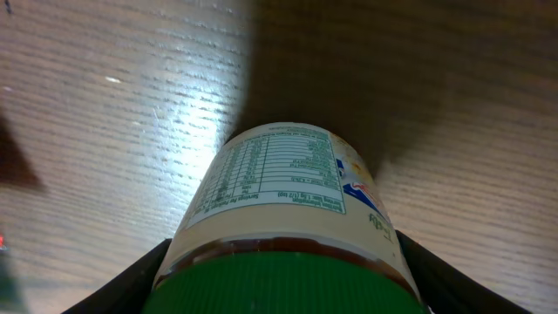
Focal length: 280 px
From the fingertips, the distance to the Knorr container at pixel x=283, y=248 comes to 0.04 metres.
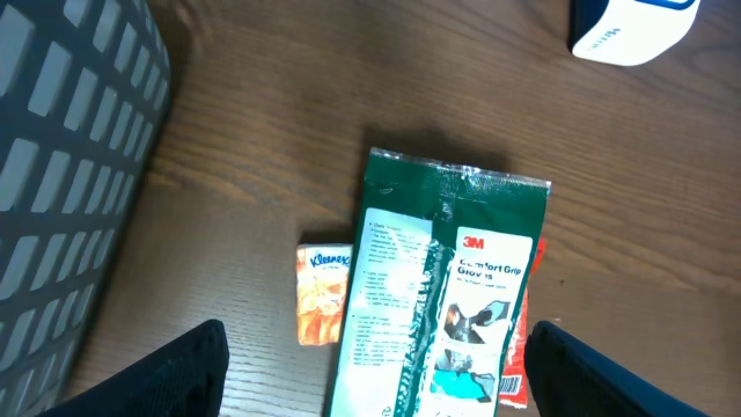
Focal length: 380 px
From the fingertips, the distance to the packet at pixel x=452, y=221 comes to 0.20 metres.
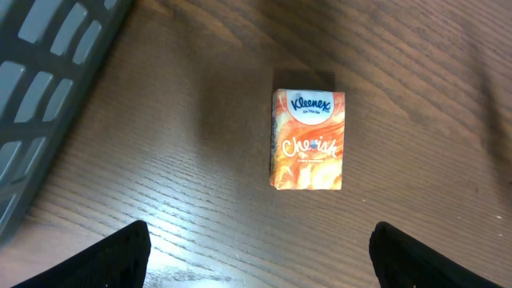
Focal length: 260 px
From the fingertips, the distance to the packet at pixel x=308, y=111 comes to 0.12 metres.
